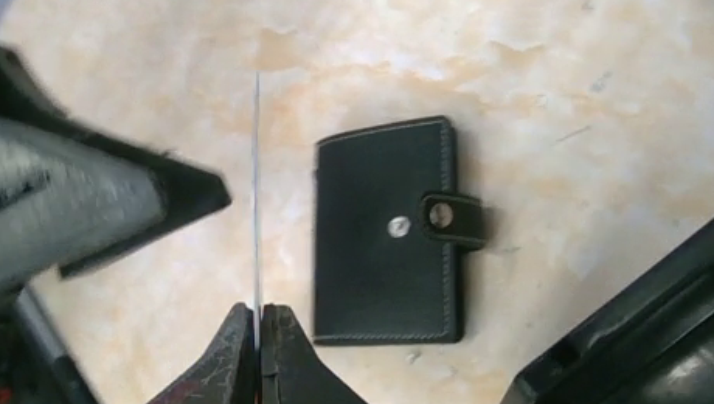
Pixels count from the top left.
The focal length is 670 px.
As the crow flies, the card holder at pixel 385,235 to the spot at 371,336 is 4.6cm.
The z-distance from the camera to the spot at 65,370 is 42.6cm.
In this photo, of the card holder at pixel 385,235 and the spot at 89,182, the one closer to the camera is the spot at 89,182.
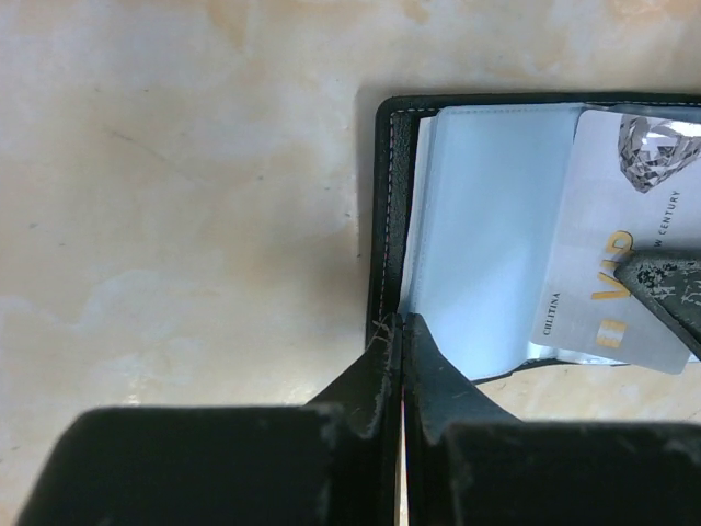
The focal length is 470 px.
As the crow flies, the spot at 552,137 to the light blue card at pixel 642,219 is 4.0cm.
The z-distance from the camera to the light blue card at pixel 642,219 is 13.9cm.
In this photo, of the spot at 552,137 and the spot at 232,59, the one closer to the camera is the spot at 232,59.
